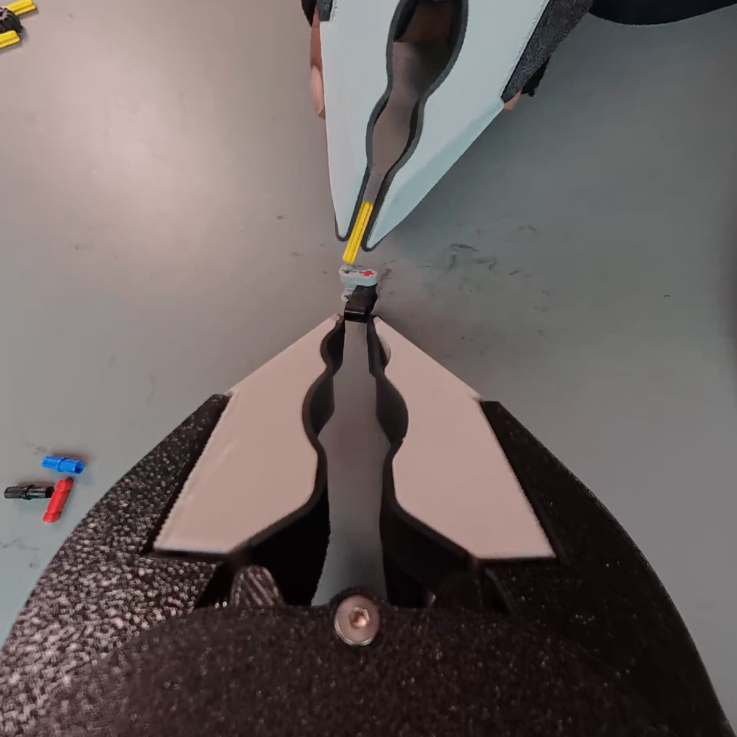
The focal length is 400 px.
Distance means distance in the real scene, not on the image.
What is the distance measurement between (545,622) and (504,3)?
6.22 inches

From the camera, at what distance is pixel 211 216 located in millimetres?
186

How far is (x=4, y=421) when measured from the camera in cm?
16.1

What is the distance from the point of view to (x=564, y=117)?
0.670ft

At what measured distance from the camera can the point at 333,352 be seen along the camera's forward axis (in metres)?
0.131

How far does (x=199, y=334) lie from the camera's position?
173mm

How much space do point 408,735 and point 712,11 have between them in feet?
1.141

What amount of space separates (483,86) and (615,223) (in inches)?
4.07

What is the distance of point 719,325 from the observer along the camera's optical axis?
18.0 centimetres

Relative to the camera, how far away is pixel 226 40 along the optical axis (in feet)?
0.693

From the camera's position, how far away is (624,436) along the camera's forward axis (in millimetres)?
167

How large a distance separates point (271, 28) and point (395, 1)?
0.137 meters

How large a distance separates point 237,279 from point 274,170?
60 mm

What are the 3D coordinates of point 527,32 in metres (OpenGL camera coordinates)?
(0.048, 0.103, -0.122)

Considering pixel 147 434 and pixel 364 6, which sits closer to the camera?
pixel 364 6

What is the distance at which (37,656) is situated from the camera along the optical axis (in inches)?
1.99

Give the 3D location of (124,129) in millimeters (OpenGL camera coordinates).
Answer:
(-125, 122, -196)

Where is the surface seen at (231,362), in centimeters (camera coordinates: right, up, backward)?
(-6.0, 0.3, -17.0)

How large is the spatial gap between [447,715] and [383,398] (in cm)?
7.3
